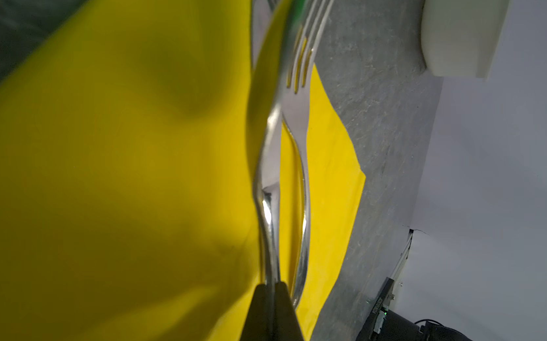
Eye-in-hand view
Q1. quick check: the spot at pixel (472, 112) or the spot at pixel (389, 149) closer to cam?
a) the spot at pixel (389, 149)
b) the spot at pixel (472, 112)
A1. a

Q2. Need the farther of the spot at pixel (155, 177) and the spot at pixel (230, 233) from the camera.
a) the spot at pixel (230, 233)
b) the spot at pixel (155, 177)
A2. a

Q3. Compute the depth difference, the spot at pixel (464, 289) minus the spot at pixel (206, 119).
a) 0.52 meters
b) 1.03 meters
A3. a

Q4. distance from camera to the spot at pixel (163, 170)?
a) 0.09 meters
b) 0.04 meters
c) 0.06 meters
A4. c

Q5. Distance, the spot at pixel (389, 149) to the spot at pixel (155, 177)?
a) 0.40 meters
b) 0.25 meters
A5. b

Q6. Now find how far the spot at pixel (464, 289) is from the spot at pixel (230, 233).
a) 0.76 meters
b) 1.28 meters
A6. a

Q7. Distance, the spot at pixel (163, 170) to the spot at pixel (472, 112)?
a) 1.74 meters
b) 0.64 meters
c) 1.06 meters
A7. b

